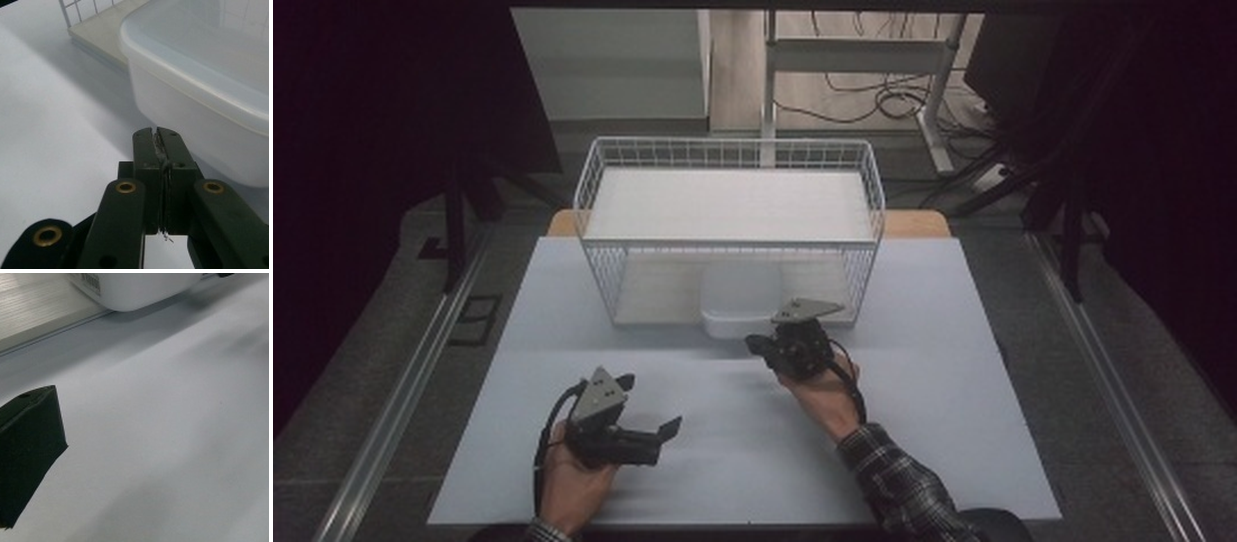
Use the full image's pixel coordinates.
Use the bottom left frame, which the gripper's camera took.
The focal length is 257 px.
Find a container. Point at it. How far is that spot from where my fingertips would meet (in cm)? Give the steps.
Where the fingertips would meet: at (189, 407), depth ≈ 11.2 cm
Container: at (135, 281), depth ≈ 20.5 cm
Forward = object depth - fingertip depth = 20.5 - 11.2 = 9.3 cm
Right of the fingertips ≈ -3.5 cm
Down from the fingertips ≈ -9.9 cm
Total distance = √(forward² + right² + down²) = √(9.3² + (-3.5)² + (-9.9)²) = 14.0 cm
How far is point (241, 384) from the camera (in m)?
0.205
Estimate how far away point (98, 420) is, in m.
0.172
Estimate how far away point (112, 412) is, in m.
0.178
